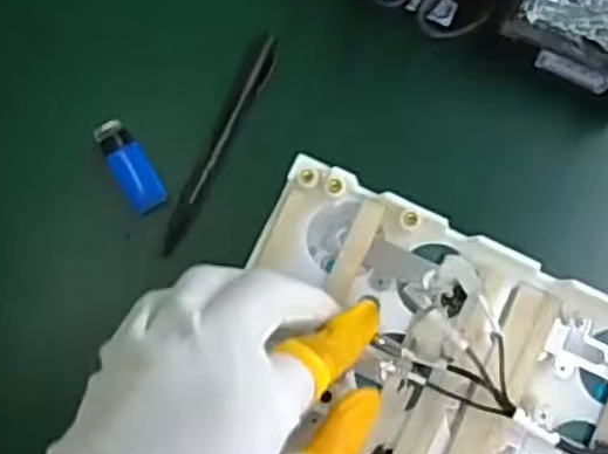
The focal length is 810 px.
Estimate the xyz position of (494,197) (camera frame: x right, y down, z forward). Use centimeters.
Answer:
(12.5, -2.0, 52.9)

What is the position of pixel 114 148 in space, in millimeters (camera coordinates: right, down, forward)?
(-113, -47, 490)

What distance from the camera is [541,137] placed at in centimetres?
52.2

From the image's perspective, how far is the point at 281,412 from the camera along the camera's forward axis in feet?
0.884

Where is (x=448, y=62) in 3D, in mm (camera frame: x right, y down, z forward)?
(91, -104, 517)

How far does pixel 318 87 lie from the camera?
0.529 m

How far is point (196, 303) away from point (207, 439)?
0.164ft

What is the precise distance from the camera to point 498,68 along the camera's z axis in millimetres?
518

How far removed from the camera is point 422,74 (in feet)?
1.706

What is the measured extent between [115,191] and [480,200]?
23.2 cm

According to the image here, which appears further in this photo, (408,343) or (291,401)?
(408,343)

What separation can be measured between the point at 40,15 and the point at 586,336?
464mm

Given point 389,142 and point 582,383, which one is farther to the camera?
point 389,142

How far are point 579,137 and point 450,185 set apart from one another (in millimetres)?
87

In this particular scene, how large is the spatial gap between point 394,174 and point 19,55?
291 millimetres

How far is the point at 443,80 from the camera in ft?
1.708

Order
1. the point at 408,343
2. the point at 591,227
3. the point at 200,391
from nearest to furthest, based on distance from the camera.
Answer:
1. the point at 200,391
2. the point at 408,343
3. the point at 591,227

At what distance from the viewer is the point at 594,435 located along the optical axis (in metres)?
0.331

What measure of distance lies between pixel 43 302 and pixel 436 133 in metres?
0.311

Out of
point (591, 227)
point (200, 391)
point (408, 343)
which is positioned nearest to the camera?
point (200, 391)

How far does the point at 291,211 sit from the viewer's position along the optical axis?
34.5cm

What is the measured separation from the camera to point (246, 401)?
261 mm

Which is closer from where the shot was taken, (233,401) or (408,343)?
(233,401)
